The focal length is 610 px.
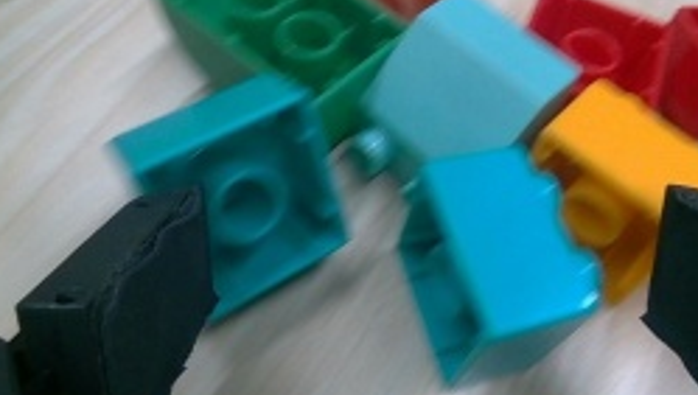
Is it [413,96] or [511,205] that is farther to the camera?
[413,96]

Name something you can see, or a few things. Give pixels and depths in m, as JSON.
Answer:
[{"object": "tipped teal brick", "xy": [500, 261], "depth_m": 0.095}]

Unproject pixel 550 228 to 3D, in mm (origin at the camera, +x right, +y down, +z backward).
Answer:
(33, 5, -99)

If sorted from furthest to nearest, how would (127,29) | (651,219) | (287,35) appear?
1. (127,29)
2. (287,35)
3. (651,219)

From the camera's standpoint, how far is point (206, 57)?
0.465ft

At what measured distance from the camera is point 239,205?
0.376ft

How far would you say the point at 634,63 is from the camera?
0.144 meters

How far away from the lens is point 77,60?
151 millimetres

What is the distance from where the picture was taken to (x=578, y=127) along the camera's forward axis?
0.111 meters

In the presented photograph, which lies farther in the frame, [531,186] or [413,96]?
[413,96]

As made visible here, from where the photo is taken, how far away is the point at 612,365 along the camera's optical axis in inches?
4.75

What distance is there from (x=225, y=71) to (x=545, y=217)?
7.7 cm

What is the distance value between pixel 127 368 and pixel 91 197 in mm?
73

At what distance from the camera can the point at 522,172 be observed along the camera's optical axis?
104 mm

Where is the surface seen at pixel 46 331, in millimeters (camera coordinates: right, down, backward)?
(-31, 14, -64)

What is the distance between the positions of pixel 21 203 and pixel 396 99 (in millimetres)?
82

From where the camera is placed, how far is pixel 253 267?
118mm

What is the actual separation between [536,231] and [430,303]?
29mm
